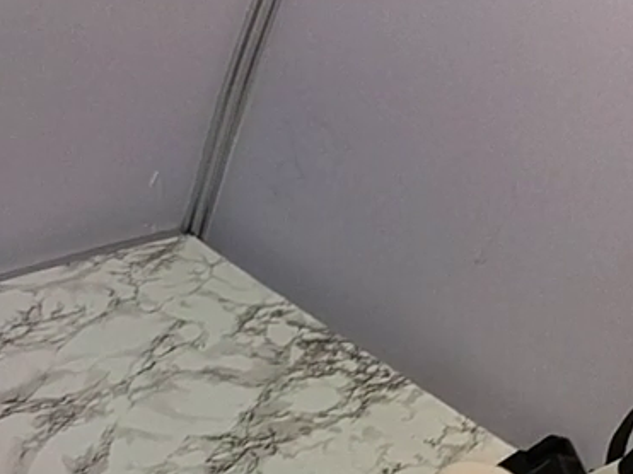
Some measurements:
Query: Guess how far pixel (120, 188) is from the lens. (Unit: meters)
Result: 0.802 m
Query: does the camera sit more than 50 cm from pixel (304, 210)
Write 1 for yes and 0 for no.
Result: 1
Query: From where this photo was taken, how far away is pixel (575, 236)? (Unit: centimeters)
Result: 64.7 cm
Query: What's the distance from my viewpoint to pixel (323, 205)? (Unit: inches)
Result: 33.1 in
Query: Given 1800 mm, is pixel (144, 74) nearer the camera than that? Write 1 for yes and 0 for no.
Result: 1
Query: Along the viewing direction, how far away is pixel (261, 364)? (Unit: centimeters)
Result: 66.9 cm
